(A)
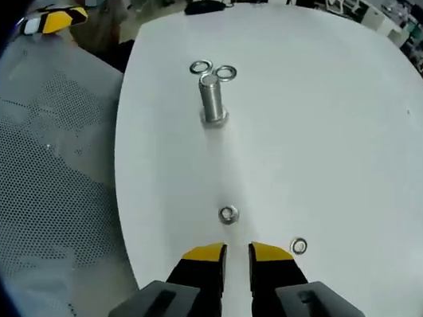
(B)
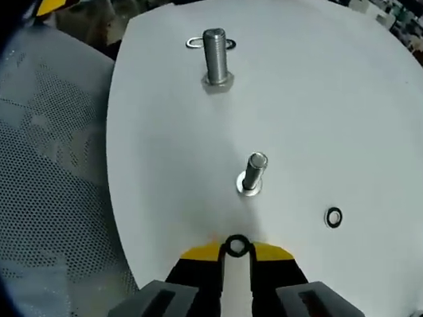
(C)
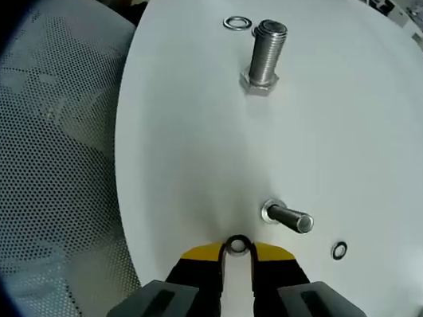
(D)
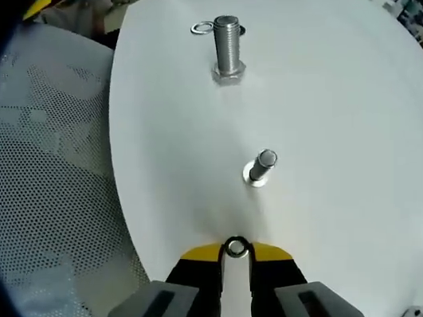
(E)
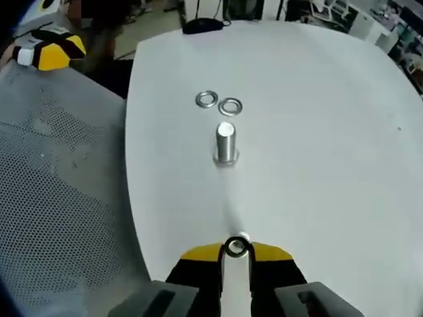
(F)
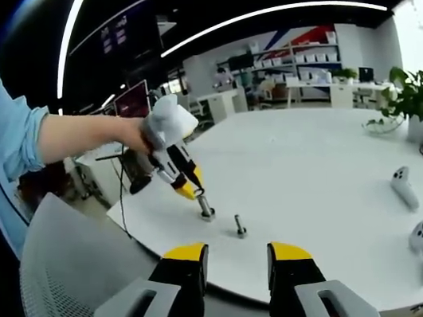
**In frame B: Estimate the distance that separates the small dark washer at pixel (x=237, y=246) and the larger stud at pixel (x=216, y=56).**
About 16.1 centimeters, straight-line.

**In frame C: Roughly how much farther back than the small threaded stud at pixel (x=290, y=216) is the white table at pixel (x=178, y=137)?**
About 6.8 centimeters further away.

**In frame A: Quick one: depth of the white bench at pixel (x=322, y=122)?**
18.9 centimeters.

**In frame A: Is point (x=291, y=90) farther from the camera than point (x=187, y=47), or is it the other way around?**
Point (x=187, y=47), it's more distant.

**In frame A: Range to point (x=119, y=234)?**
I'd say 19.5 centimeters.

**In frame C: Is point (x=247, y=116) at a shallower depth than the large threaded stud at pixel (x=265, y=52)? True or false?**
false

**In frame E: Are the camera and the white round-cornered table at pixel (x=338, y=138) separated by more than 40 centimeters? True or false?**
false

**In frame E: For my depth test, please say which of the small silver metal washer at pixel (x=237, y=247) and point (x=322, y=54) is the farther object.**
I'd go with point (x=322, y=54).

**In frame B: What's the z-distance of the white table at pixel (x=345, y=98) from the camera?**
It's 15.3 centimeters away.

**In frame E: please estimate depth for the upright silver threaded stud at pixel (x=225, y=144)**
16.7 centimeters.

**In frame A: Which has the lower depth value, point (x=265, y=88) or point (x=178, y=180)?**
Point (x=178, y=180).

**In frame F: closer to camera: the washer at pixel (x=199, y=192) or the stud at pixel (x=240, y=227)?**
Going with the stud.

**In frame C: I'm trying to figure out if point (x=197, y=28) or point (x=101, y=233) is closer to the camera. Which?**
That would be point (x=101, y=233).

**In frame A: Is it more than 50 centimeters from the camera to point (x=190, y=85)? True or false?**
false

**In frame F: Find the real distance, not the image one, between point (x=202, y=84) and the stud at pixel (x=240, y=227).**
It comes to 615.9 centimeters.

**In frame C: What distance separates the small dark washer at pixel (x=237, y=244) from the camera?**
Close to 11.9 centimeters.

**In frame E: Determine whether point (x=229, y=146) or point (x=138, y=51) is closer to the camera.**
Point (x=229, y=146) is closer.

